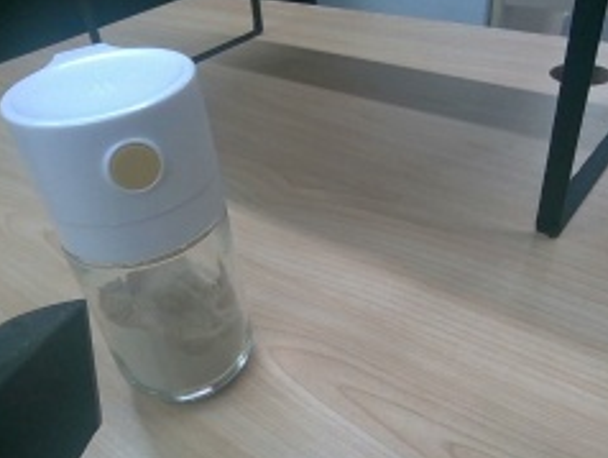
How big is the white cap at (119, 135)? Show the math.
Actual span ~ 8.4 cm
Edge pixels: (79, 49), (171, 248)
Apparent span = sqrt((171 - 79)**2 + (248 - 49)**2) = 219 px
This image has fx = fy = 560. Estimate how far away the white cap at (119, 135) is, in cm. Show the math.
Depth = focal length * actual span / apparent span = 560 * 8.4 / 219 = 21.5 cm
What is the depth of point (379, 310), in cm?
31.4
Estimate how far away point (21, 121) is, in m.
0.18
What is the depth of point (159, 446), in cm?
25.8
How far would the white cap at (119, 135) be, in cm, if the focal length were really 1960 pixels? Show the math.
Depth = focal length * actual span / apparent span = 1960 * 8.4 / 219 = 75.2 cm
